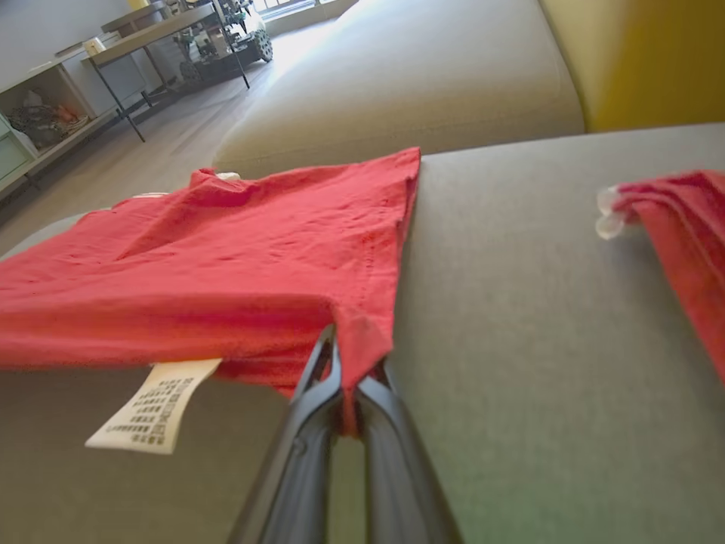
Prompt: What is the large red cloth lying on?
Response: The large red cloth is lying on a grey fabric-covered surface.

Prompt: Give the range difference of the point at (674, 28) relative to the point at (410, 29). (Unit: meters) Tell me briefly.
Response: Just about -0.408 meters.

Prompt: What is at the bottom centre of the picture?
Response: It is a pair of dark grey gripper jaws.

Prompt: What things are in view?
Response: Red fabric with a white tag, gripper jaws, a grey cushioned surface, another red cloth, a table, shelves and a wheeled machine.

